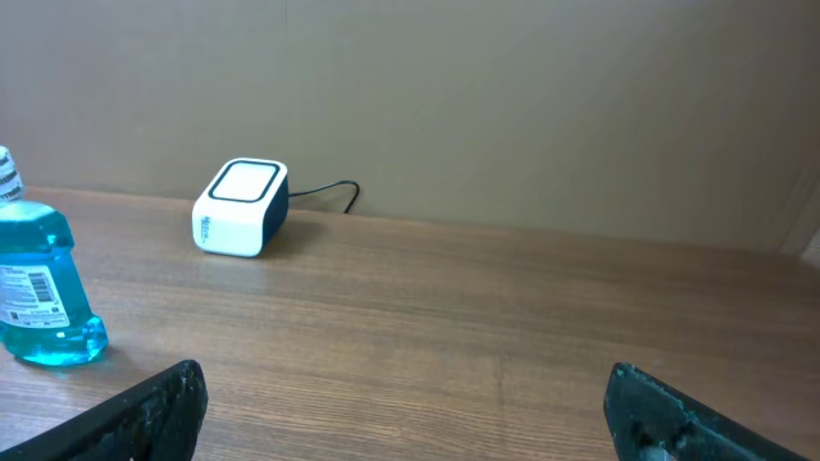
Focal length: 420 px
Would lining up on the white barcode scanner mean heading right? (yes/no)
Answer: No
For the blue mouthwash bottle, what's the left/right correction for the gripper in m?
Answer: 0.275 meters to the left
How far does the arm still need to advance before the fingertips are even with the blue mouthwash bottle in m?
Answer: Approximately 0.184 meters
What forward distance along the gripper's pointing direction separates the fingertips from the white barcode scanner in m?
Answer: Approximately 0.387 meters
